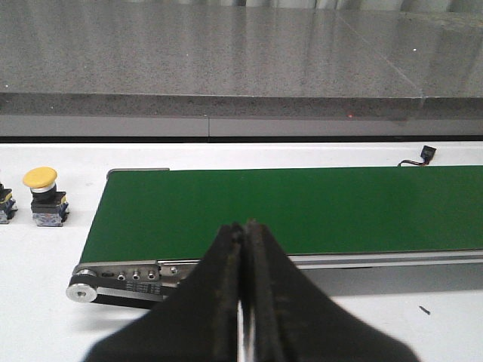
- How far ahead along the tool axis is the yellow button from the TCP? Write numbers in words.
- Thirty-three centimetres.
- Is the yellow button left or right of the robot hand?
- Left.
